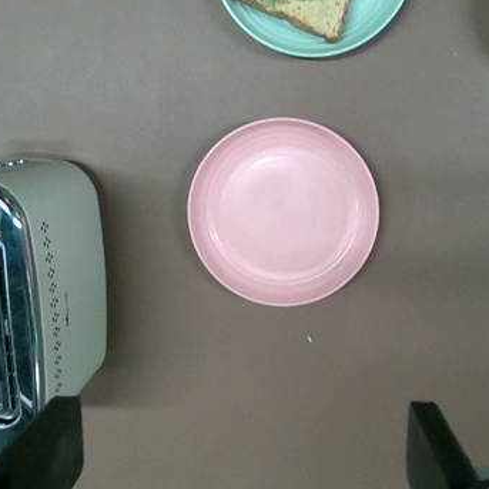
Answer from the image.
tip-to-toaster offset ... Left: 20.8 cm, then up: 3.0 cm, then forward: 26.9 cm
wrist frame vert delta from the tool axis to the pink plate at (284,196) ... Up: 5.3 cm
the pink plate L-R distance from jaws ... Right: 1.3 cm
the pink plate z distance from camera ... 59.0 cm
